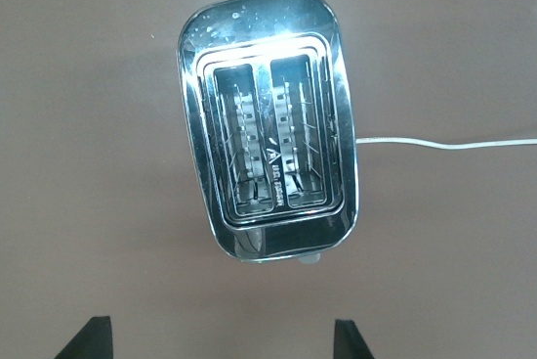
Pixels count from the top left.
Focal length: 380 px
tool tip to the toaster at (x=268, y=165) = 21.8 cm
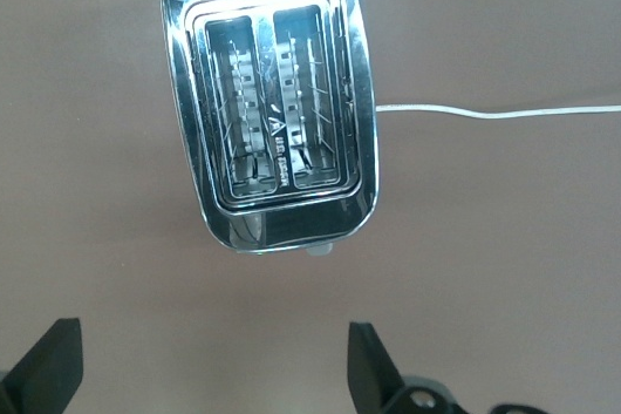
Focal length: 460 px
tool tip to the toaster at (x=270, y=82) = 23.1 cm
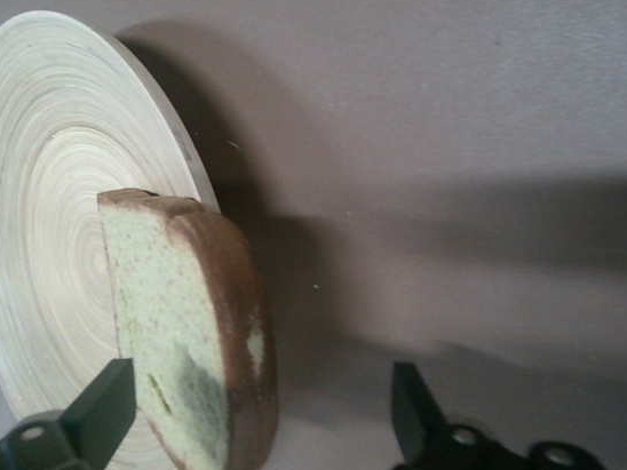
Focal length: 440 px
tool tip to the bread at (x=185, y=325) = 3.7 cm
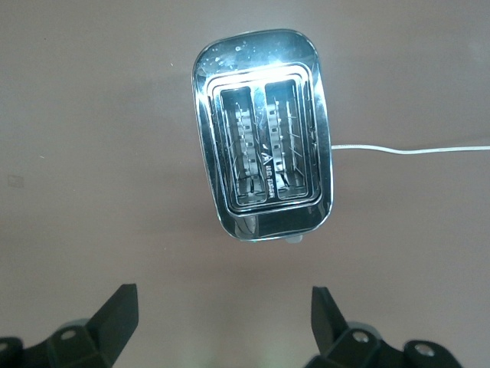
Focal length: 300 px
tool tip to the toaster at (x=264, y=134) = 23.2 cm
